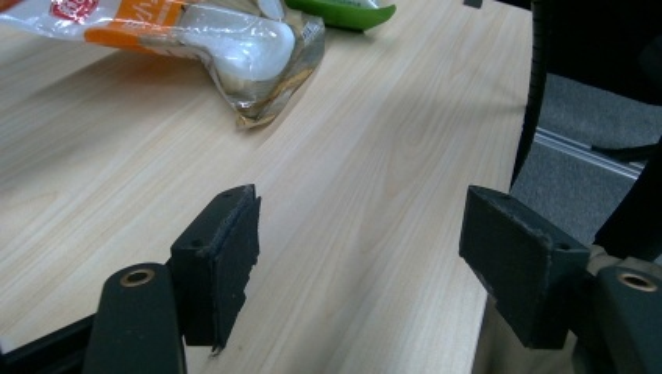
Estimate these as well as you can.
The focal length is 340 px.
**What depth would a depth sensor at the camera report for point x=214, y=123?
1: 0.237 m 2: 0.135 m**
1

**Next: point x=144, y=200 or point x=185, y=100, which is closer to the camera?
1: point x=185, y=100 2: point x=144, y=200**
2

**So how far away from us is point x=61, y=320 in this picture?
1: 0.078 m 2: 0.151 m**
2

**what is distance of point x=28, y=234 to the camera
1: 0.175 m 2: 0.357 m 3: 0.250 m 4: 0.510 m**
1

